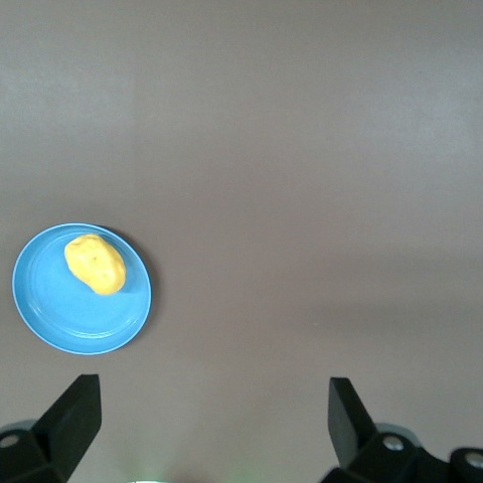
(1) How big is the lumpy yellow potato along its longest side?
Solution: 8.9cm.
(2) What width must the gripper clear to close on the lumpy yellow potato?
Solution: 6.2cm.
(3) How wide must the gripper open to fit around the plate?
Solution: 19.9cm.
